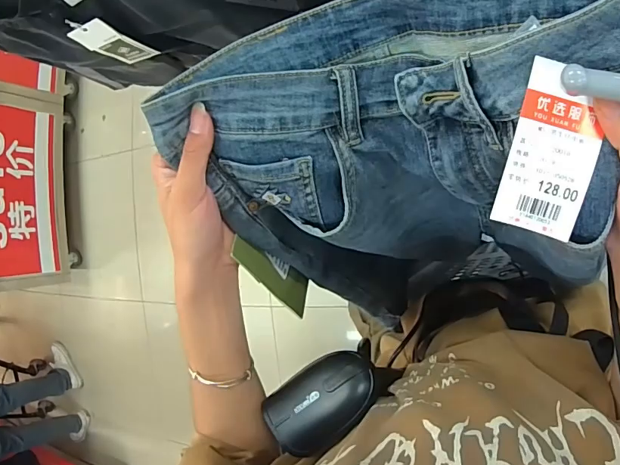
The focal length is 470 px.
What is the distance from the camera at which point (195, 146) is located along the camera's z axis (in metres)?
0.286

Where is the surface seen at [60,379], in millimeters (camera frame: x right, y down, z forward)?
(-1103, 649, 1744)

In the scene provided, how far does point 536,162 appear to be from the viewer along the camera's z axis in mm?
208

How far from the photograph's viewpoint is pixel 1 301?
7.211 ft

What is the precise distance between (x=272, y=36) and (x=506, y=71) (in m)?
0.150

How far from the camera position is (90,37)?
56.8cm

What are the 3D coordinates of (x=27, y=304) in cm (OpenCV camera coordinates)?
(-152.4, 40.9, 214.3)

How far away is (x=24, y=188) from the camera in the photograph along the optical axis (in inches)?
59.25

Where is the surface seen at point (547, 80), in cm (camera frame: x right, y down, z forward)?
(11.1, -7.2, 19.1)

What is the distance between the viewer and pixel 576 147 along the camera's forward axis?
198mm

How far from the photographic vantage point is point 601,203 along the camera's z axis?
0.669ft

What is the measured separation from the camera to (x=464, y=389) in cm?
30.1

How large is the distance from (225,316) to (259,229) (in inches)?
2.79

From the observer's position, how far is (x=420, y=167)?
1.062ft

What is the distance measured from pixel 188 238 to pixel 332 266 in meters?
0.175

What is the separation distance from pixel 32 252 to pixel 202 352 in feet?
4.957
